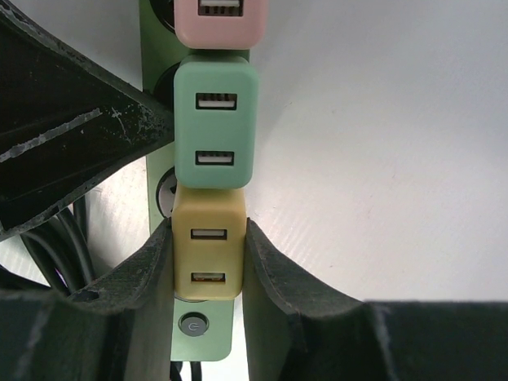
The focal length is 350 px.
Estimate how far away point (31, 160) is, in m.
0.107
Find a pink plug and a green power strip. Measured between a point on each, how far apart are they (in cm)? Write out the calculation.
Pink plug: pixel (219, 14), depth: about 9.7 cm
Green power strip: pixel (205, 347), depth: about 20.7 cm
Gap in the image plane: about 14.4 cm
Depth gap = 20.7 - 9.7 = 11.0 cm
Straight-line distance = sqrt(gap in the image plane^2 + depth gap^2) = sqrt(14.4^2 + 11.0^2) = 18.1 cm
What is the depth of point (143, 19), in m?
0.139
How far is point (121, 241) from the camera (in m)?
0.212
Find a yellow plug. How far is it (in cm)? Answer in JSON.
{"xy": [209, 213], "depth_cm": 12.0}
